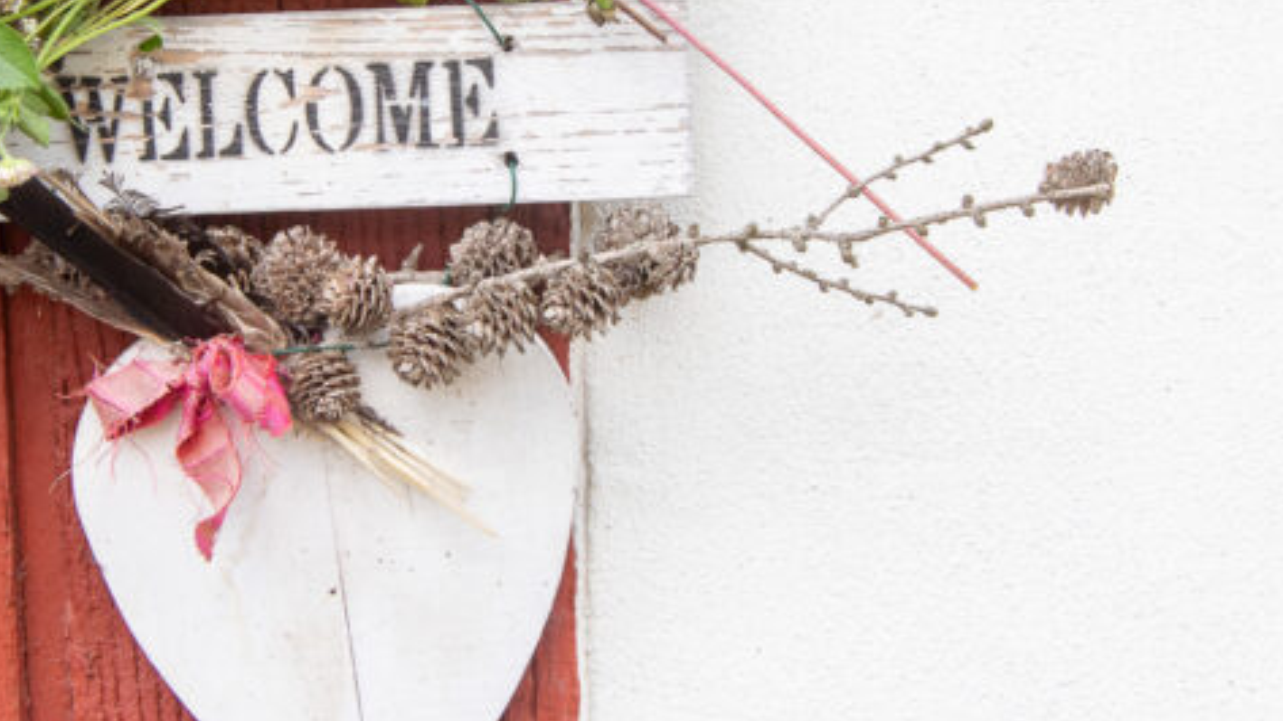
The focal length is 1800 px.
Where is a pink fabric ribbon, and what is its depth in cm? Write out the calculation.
Pixel: (202, 413)
Opposite edges: (120, 364), (283, 432)
Span in the image = √((283 − 120)² + (432 − 364)²) = 177 px
True span ≈ 5.7 cm
Distance = focal length × true span ÷ span in the image = 1800 × 5.7 ÷ 177 = 58.0 cm
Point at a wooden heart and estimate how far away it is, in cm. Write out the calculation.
Pixel: (351, 586)
Opposite edges: (150, 657), (573, 500)
Span in the image = √((573 − 150)² + (657 − 500)²) = 451 px
True span ≈ 15.4 cm
Distance = focal length × true span ÷ span in the image = 1800 × 15.4 ÷ 451 = 61.5 cm
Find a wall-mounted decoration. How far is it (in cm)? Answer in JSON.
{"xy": [142, 126], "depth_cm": 58.9}
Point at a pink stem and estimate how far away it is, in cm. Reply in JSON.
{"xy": [774, 109], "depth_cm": 55.0}
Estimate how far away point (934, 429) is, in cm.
63.7
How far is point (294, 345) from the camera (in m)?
0.594
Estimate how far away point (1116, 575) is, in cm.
63.9
